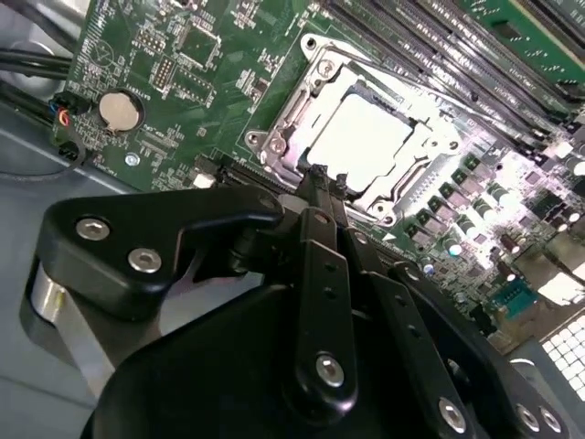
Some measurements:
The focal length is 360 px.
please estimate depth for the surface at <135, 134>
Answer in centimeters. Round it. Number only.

20

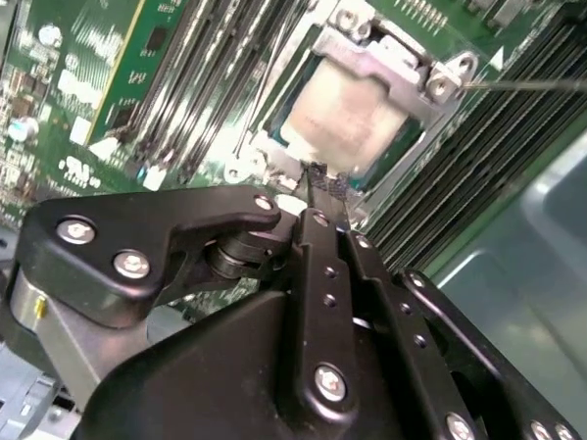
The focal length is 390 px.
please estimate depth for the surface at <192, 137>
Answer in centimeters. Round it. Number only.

17

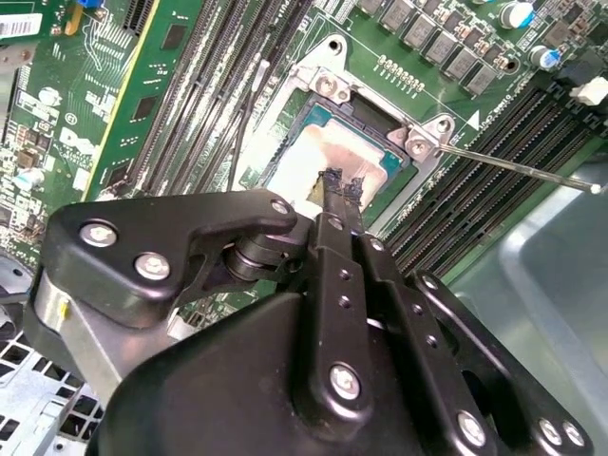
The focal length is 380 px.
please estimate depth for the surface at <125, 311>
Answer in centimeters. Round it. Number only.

7

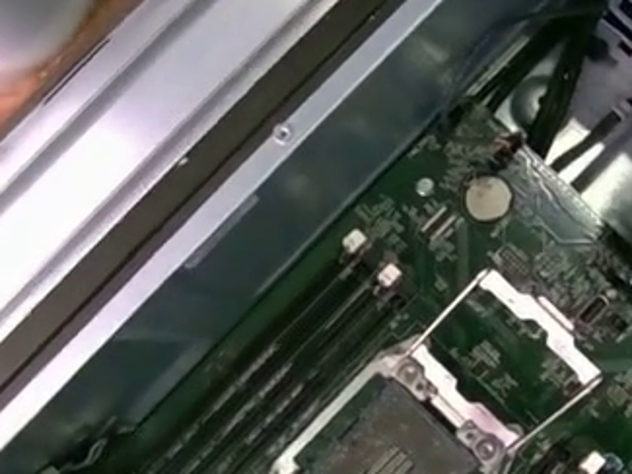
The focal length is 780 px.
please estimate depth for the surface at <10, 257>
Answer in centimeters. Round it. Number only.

38

